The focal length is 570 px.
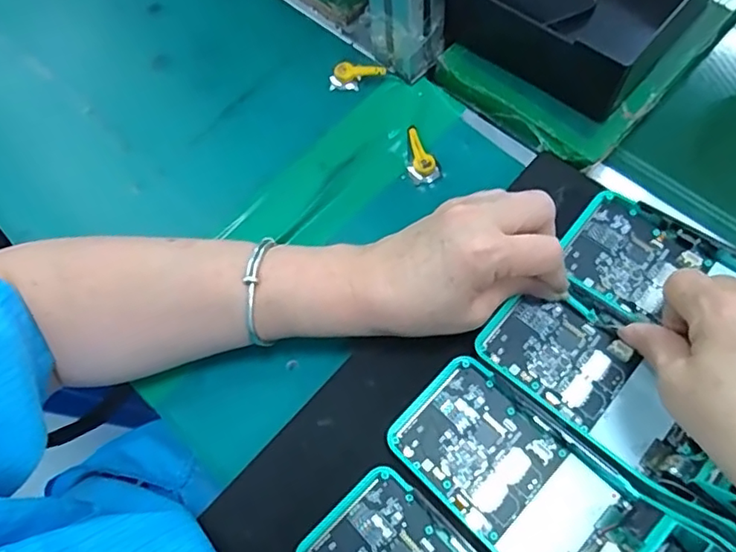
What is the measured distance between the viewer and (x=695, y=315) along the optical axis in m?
0.268

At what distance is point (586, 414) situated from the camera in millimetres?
333

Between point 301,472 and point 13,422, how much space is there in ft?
0.514

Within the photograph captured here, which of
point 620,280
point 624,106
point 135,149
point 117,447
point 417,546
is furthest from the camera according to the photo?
point 117,447

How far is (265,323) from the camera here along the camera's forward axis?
341 millimetres

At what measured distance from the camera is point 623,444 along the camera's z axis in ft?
1.056

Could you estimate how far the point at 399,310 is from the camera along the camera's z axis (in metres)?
0.322

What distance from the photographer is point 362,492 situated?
324 millimetres

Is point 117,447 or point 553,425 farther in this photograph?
point 117,447

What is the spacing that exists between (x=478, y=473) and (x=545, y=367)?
75mm

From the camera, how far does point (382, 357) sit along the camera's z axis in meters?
0.363

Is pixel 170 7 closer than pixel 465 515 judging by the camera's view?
No

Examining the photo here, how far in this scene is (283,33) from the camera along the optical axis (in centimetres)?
49.4

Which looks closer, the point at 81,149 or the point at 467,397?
the point at 467,397

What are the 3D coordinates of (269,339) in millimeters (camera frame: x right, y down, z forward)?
(-61, 39, 350)

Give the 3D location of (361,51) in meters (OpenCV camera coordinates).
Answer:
(-0.006, -0.187, 0.476)

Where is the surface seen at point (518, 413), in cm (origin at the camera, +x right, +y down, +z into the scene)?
(8.8, 8.0, 33.4)

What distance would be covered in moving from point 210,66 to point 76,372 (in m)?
0.271

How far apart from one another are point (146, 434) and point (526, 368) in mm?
352

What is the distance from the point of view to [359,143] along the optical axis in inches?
17.20

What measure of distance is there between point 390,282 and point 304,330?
6.2 cm

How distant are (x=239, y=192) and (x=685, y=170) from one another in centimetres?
41.1

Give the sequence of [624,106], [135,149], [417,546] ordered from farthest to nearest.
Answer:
[135,149]
[624,106]
[417,546]
